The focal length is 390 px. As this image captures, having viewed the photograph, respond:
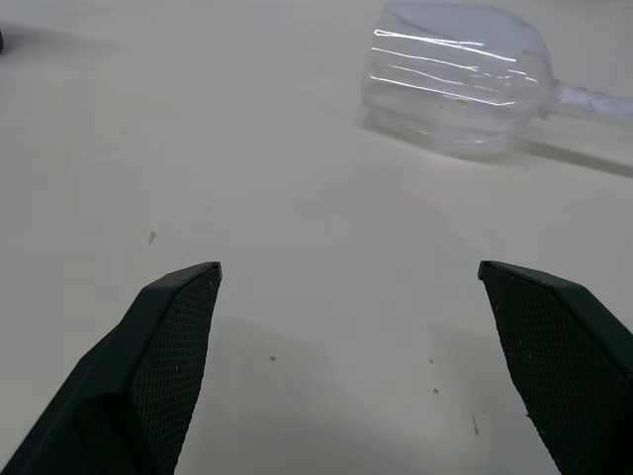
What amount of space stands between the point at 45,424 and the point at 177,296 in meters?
0.03

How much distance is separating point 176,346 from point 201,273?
0.069 feet

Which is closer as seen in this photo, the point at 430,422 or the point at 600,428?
the point at 600,428

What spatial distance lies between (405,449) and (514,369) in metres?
0.04

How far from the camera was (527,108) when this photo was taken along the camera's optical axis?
0.19 meters

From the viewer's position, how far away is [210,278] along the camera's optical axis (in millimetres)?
94

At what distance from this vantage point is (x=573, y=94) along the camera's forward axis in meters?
0.18

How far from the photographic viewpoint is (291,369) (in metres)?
0.11

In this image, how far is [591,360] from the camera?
0.06 metres

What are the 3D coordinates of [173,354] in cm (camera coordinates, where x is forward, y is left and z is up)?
(7.1, 2.5, -2.1)

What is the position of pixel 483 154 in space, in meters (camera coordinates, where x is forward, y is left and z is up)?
(0.207, -0.092, 0.044)

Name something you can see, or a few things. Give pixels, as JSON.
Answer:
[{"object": "glass bowl", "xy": [454, 80]}]

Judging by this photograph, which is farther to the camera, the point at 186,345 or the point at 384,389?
the point at 384,389

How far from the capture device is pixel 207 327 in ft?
0.30

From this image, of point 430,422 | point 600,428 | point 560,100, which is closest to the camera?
point 600,428

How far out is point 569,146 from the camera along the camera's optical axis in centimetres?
21.3

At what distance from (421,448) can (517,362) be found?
1.55 inches

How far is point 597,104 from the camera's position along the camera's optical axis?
18.3cm
